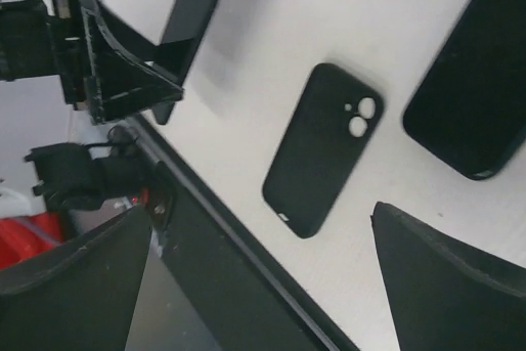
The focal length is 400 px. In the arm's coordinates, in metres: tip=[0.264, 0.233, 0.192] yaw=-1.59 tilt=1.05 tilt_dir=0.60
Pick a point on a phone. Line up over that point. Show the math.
Phone: at (338, 114)
Going straight down, the gripper lands at: (452, 171)
Offset right in the image ≈ -0.095 m
Offset up in the image ≈ 0.041 m
Image right, in the arm's axes = (cos(yaw), sin(yaw)) = (cos(-1.59), sin(-1.59)) = (-0.019, -1.000)
Image up, in the arm's axes = (-sin(yaw), cos(yaw)) = (1.000, -0.019)
Move = offset right × image right + offset up × image up = -0.095 × (-0.019, -1.000) + 0.041 × (1.000, -0.019) = (0.043, 0.094) m
New position = tip + move = (0.264, 0.233) + (0.043, 0.094) = (0.307, 0.327) m
Distance to move = √(0.043² + 0.094²) = 0.103 m
Lined up before the move (within 0.02 m)? 0.103 ≥ 0.02, so no
